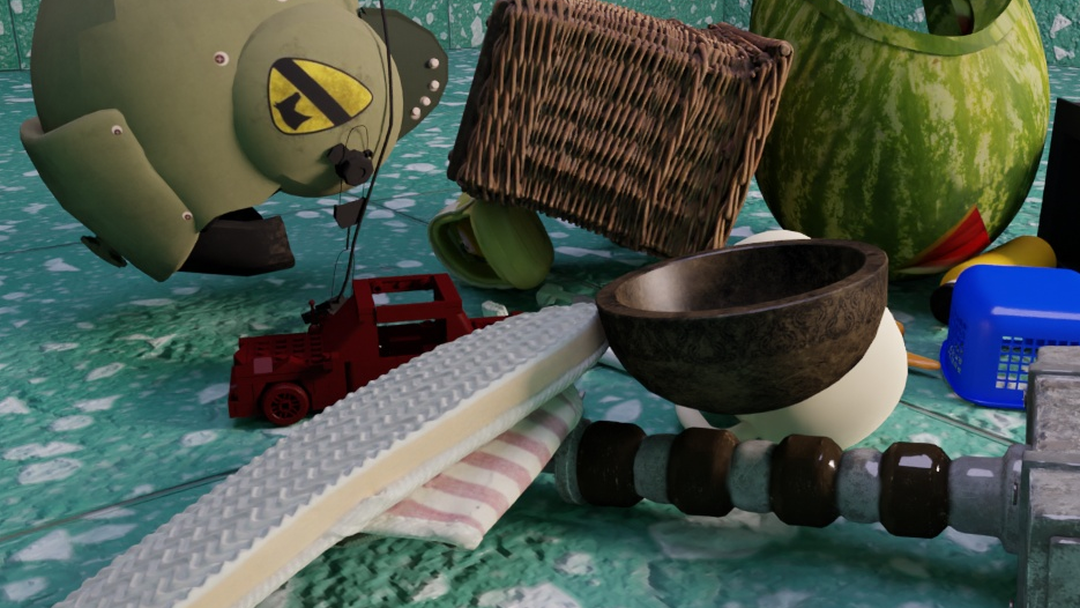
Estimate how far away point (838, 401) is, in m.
0.49
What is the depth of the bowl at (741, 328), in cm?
44.8
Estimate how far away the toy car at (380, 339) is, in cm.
59.4
